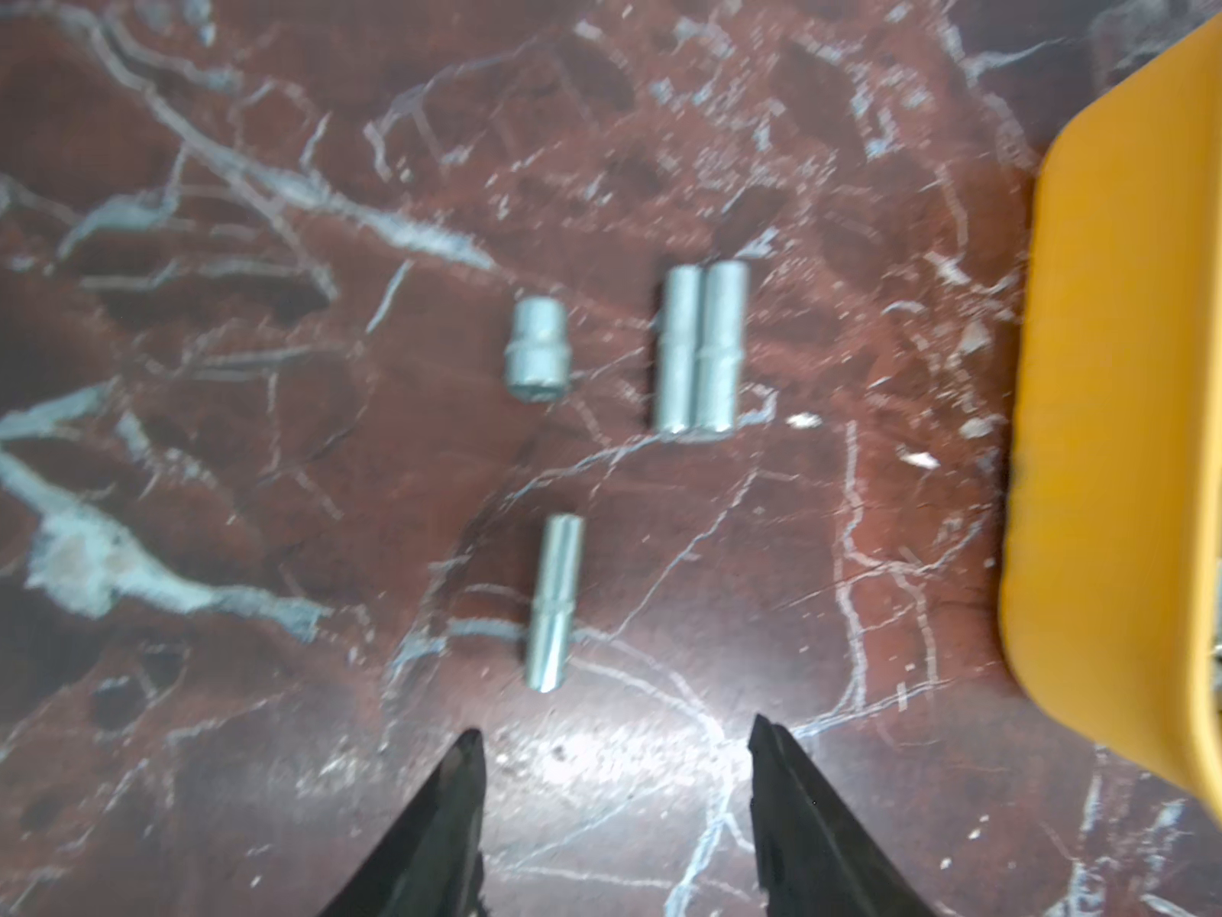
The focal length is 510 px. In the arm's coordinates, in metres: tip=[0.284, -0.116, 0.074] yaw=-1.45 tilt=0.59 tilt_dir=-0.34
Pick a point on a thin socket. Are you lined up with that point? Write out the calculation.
Thin socket: pixel (554, 600)
Spot straight below the gripper: (570, 656)
Offset right in the picture ≈ -0.004 m
Offset up in the picture ≈ 0.016 m
Picture right, in the arm's axes = (cos(yaw), sin(yaw)) = (cos(-1.45), sin(-1.45)) = (0.121, -0.993)
Picture up, in the arm's axes = (-sin(yaw), cos(yaw)) = (0.993, 0.121)
Move = offset right * picture right + offset up * picture up = -0.004 * (0.121, -0.993) + 0.016 * (0.993, 0.121) = (0.015, 0.006) m
Target = tip + move = (0.284, -0.116) + (0.015, 0.006) = (0.299, -0.110) m
Distance to move = sqrt(0.015^2 + 0.006^2) = 0.016 m
Lined up (within 0.02 m)? 0.016 < 0.02, so yes
